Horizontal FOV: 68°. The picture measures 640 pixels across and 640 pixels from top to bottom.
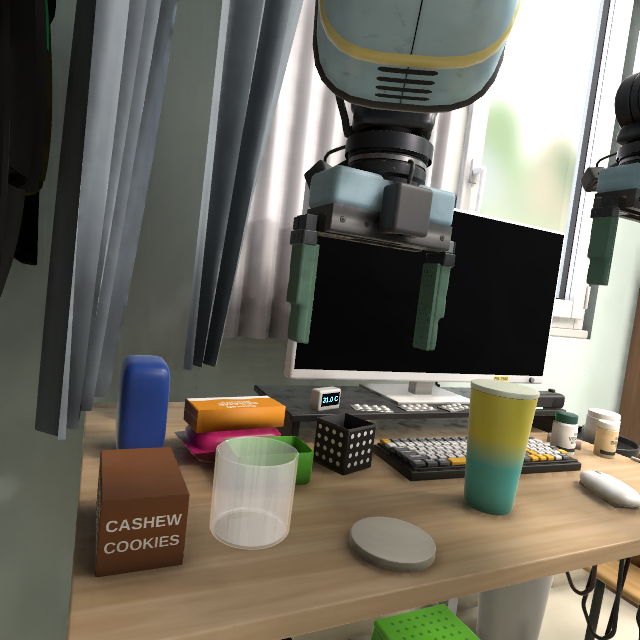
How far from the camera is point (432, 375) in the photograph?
1.047 metres

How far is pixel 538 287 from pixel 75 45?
1050 mm

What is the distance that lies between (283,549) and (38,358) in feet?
2.409

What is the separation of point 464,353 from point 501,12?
0.923 metres

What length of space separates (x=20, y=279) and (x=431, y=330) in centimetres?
89.4

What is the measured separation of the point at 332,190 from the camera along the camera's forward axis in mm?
339

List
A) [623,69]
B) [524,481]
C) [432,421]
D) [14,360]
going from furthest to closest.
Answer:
[623,69]
[432,421]
[14,360]
[524,481]

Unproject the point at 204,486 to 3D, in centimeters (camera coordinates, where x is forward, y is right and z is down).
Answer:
(65.4, -16.0, 23.1)

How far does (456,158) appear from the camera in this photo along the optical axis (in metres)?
1.391

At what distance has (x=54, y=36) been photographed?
929 millimetres

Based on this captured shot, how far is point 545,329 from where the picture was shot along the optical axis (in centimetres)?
118.1

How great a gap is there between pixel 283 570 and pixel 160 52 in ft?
2.874

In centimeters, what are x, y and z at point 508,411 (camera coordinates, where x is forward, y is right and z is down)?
(64.3, 25.7, 12.5)

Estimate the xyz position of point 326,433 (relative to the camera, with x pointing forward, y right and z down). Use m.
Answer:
(0.772, 0.011, 0.186)

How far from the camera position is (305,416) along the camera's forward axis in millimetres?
840

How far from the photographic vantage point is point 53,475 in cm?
102.0

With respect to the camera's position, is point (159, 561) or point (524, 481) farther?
point (524, 481)

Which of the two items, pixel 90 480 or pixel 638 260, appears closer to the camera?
pixel 90 480

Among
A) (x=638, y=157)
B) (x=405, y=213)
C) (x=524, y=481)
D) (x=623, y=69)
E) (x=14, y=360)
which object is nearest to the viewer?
(x=405, y=213)

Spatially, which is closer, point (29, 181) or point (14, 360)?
point (29, 181)

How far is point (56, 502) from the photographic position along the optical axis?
102.9 cm

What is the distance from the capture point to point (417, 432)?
3.379 ft

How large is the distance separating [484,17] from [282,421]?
0.674 meters
